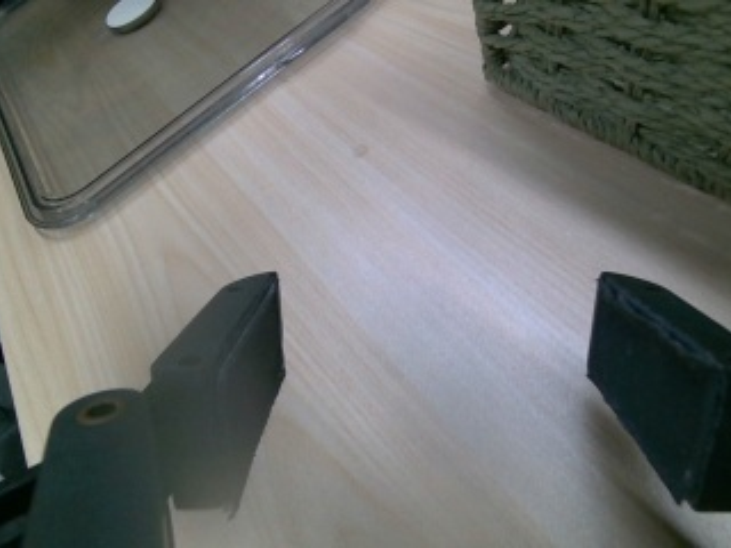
(1) Depth reading at point (87, 183)? (in centimetres)
Solution: 23.4 cm
(2) What's the z-distance of point (426, 199) from the camera? (in centimetres)
Solution: 16.2 cm
(3) what depth is point (551, 208) at
(in centimetres)
Solution: 14.3 cm
(4) Does point (382, 341) lie beyond 26 cm of the camera?
Solution: No
(5) what depth is point (455, 295) at
(in centimetres)
Solution: 14.0 cm
(6) dist point (426, 199) to point (87, 183)? (in centimetres)
Solution: 16.5 cm
(7) distance point (382, 341) and point (455, 295)
(in centimetres)
Solution: 2.4 cm
